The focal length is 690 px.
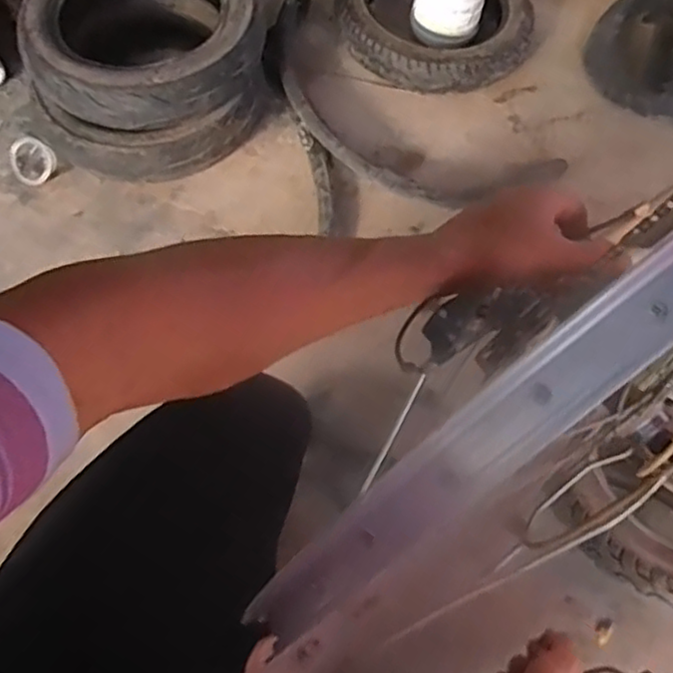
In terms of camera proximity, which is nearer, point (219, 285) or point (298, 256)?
point (219, 285)

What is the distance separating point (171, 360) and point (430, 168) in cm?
90.7

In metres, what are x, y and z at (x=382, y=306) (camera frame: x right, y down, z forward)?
(0.030, -0.021, 0.437)

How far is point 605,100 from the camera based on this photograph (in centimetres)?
120.7

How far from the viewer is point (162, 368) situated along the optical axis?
35.0 cm

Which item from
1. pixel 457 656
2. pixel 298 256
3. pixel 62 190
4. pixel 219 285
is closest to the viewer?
pixel 219 285

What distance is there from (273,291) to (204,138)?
789mm

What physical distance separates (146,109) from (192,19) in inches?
10.61

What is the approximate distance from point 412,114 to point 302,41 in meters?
0.289

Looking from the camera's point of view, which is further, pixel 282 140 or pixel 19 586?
pixel 282 140

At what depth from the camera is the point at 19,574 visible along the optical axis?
586mm

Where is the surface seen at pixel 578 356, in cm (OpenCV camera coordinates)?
(8.0, 0.6, 22.2)

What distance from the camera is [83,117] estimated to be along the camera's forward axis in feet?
3.390

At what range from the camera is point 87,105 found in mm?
1018

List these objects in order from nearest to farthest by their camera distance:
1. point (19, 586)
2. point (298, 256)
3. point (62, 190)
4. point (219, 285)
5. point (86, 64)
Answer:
point (219, 285)
point (298, 256)
point (19, 586)
point (86, 64)
point (62, 190)

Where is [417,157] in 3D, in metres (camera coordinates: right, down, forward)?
(0.142, -0.316, 1.173)

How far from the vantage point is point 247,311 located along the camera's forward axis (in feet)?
1.187

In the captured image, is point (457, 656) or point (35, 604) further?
point (457, 656)

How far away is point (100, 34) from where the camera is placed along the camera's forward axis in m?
1.139

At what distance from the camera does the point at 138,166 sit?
3.469 feet

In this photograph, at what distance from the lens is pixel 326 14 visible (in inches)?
52.67

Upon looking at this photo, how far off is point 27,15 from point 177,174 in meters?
0.326

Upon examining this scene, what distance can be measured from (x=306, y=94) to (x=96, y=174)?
0.372 m
